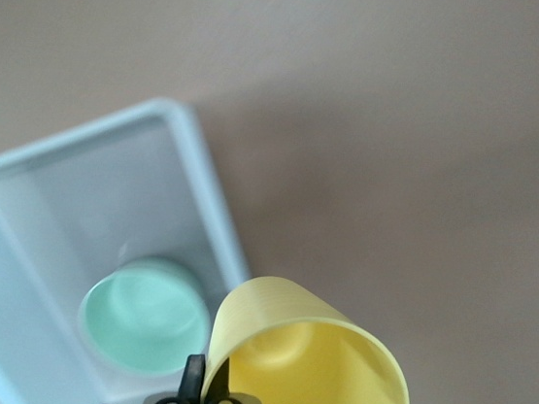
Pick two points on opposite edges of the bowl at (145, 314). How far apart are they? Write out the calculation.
True size ≈ 12.9 cm
Edge pixels: (103, 356), (195, 278)
Size in the image = √((195 - 103)² + (356 - 278)²) = 121 px
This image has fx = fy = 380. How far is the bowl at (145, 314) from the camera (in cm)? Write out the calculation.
Depth = focal length × true size / size in the image = 380 × 12.9 / 121 = 40.5 cm
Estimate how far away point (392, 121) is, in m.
0.314
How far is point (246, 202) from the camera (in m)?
0.351
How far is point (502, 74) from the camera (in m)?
0.295
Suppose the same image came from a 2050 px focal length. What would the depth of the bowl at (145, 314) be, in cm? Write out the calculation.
Depth = focal length × true size / size in the image = 2050 × 12.9 / 121 = 218.6 cm
